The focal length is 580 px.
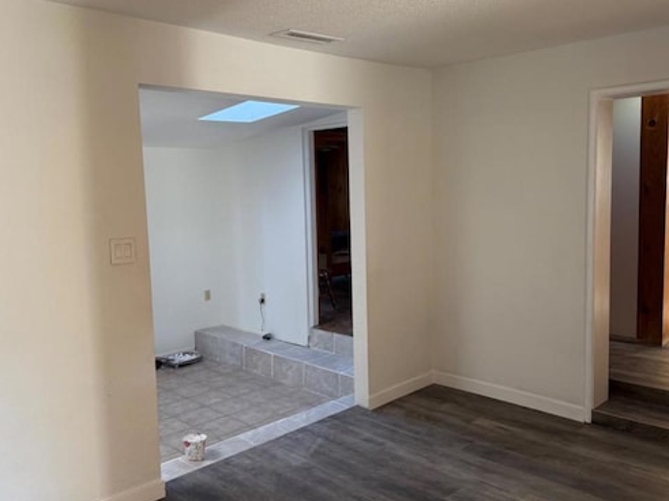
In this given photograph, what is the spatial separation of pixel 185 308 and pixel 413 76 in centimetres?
365

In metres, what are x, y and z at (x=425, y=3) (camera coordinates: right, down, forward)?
(0.40, -1.10, 2.56)

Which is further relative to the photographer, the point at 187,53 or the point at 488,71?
the point at 488,71

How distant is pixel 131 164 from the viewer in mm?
2691

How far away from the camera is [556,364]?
3.75 m

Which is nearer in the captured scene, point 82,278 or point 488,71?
point 82,278

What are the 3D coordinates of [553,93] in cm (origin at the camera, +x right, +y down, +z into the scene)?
(137, -98, 361)

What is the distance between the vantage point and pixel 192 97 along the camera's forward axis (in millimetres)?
4343

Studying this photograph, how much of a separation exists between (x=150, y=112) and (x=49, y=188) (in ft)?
7.59

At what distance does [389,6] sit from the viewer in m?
2.57

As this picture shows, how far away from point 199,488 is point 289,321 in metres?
2.85

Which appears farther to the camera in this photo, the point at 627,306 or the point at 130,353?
the point at 627,306

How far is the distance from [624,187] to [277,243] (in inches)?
125

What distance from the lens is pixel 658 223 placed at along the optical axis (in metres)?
4.53

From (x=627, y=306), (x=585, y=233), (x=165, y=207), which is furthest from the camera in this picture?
(x=165, y=207)

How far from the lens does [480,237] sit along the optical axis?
4.07m

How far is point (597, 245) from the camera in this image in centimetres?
354

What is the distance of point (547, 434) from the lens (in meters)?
3.48

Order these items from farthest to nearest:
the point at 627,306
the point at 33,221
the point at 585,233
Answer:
the point at 627,306, the point at 585,233, the point at 33,221

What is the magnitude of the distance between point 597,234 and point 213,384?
3557 millimetres

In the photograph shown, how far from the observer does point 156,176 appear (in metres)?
6.00

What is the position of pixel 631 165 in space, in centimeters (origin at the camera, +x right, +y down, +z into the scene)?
(237, -68, 462)

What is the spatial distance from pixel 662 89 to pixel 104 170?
118 inches
